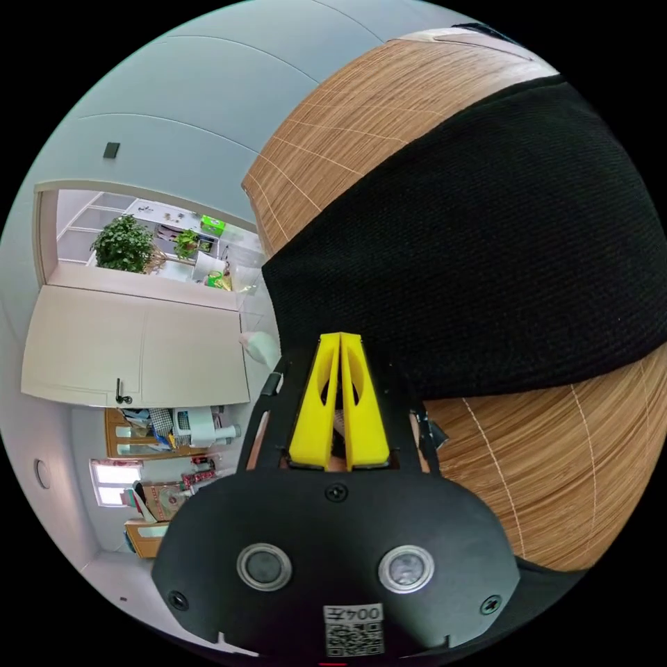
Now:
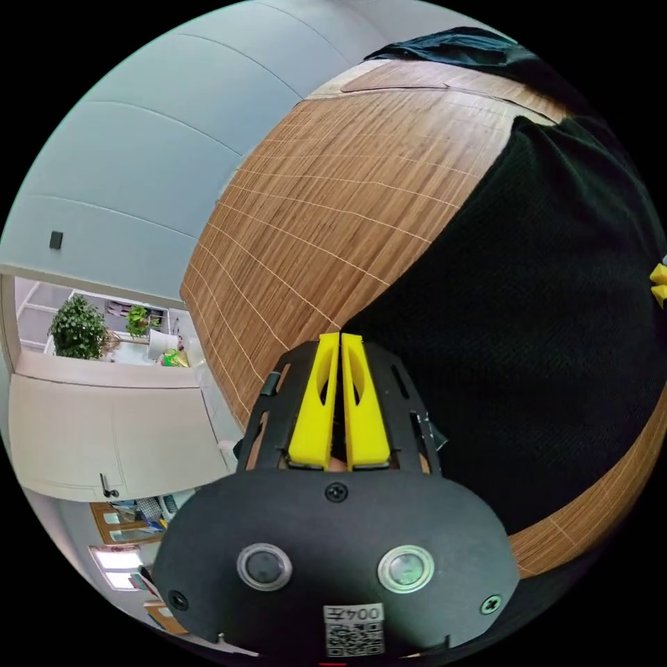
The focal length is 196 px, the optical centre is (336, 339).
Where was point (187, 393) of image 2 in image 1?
[225, 315]
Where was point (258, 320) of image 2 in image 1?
[339, 170]
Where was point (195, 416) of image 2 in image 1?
[229, 337]
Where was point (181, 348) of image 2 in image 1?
[227, 273]
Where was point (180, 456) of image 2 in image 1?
[205, 372]
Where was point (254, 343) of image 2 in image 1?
[329, 191]
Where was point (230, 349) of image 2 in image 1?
[294, 208]
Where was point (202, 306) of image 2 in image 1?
[266, 186]
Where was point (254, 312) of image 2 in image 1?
[334, 166]
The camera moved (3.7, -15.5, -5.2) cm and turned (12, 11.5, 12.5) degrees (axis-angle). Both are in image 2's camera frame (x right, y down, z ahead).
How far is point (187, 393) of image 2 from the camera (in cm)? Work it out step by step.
Match in image 1: (225, 315)
Lens distortion: too large to triangulate
Depth ≈ 166.2 cm
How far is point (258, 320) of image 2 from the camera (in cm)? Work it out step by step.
Match in image 1: (339, 170)
Lens distortion: too large to triangulate
Depth ≈ 31.6 cm
